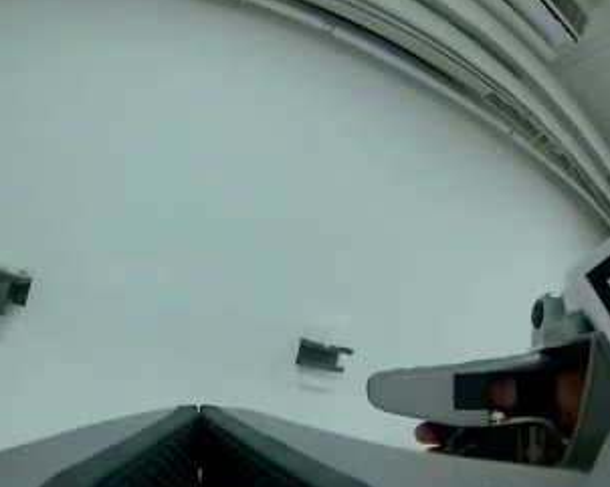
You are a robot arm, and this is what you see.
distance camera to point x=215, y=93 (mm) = 1085
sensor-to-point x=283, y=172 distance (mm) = 1159
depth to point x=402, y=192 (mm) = 1422
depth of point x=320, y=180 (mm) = 1227
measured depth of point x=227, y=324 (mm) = 974
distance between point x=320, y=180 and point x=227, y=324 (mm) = 651
